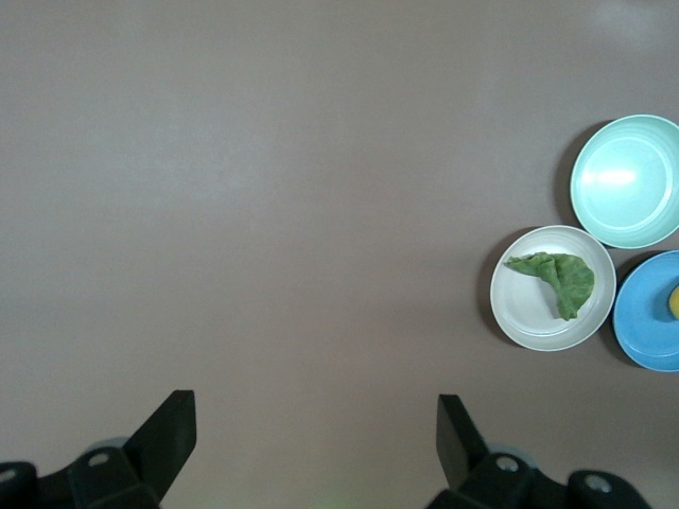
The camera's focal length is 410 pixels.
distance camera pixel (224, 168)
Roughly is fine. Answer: It's about 61 centimeters away.
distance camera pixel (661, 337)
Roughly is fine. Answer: It's about 67 centimeters away.
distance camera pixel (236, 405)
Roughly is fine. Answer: It's about 66 centimeters away.
